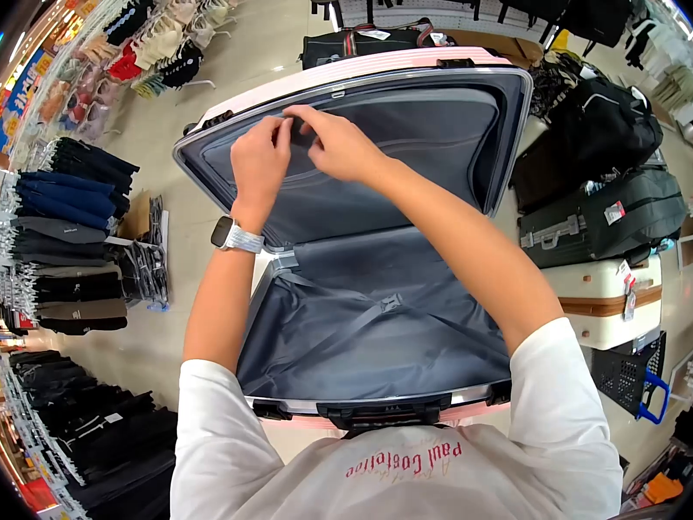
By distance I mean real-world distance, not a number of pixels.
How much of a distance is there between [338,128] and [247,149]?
11.2 centimetres

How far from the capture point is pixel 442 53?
1.005 feet

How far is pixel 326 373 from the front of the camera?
0.556 m

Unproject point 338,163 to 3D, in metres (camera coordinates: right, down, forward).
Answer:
(-0.010, -0.113, 0.301)

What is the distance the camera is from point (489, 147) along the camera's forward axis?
43.6cm

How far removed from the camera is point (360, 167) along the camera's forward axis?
11.55 inches

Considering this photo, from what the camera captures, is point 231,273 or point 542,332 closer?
point 542,332

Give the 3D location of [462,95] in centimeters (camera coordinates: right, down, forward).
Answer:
(16.8, -23.9, 30.9)

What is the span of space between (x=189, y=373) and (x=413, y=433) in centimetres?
27.6

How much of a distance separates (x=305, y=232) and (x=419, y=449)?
0.530 m

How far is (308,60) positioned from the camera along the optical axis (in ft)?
1.887

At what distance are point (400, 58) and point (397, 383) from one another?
23.00 inches

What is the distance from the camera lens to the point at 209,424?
200mm

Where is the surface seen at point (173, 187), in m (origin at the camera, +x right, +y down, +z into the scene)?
(-1.208, -0.497, 1.527)

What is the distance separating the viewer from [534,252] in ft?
3.641

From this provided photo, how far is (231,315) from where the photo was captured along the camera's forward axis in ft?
0.947

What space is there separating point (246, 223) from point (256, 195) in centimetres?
3.5

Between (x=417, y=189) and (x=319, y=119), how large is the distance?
150 millimetres

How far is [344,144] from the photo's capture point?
296 mm
